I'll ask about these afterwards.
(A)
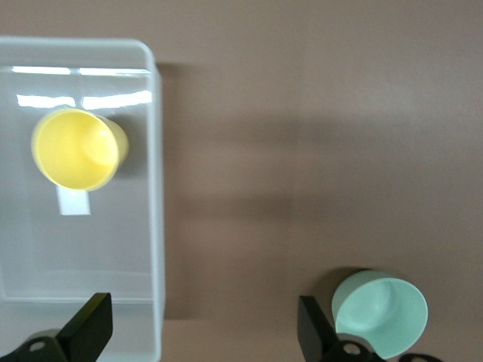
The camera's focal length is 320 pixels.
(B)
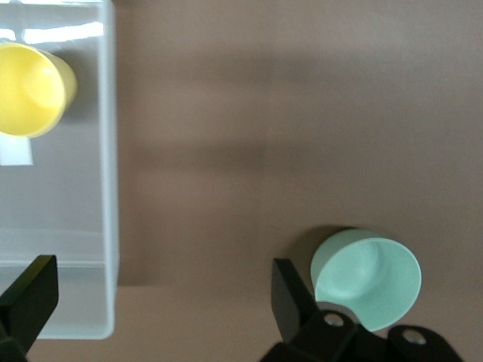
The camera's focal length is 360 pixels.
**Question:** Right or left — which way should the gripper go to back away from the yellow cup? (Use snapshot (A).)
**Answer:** right

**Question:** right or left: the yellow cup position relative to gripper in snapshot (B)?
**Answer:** left

